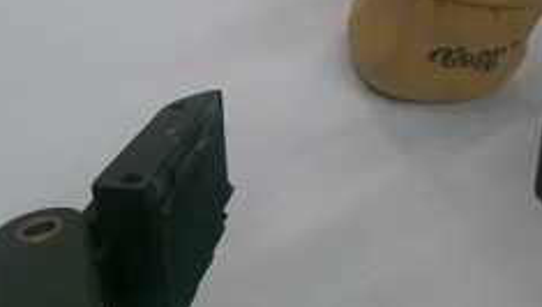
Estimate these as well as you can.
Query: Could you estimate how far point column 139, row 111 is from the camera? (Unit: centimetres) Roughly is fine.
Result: About 22 cm from the camera.
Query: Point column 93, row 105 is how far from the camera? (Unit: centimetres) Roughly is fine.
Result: It's roughly 22 cm from the lens.
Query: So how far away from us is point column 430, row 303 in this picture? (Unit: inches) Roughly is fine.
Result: Point column 430, row 303 sits about 7 in away.
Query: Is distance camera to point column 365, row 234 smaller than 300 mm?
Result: Yes.
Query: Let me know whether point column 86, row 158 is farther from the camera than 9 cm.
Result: Yes.
